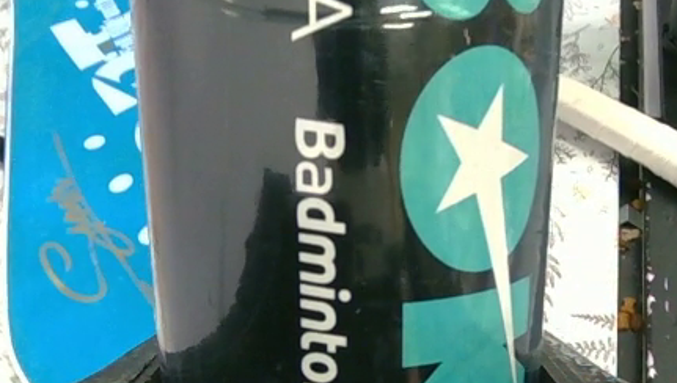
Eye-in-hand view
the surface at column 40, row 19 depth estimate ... 70 cm
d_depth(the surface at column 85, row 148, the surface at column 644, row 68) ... 8 cm
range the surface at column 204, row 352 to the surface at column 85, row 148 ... 47 cm
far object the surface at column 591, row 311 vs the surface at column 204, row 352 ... the surface at column 591, row 311
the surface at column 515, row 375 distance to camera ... 9 cm
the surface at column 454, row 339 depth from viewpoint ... 9 cm
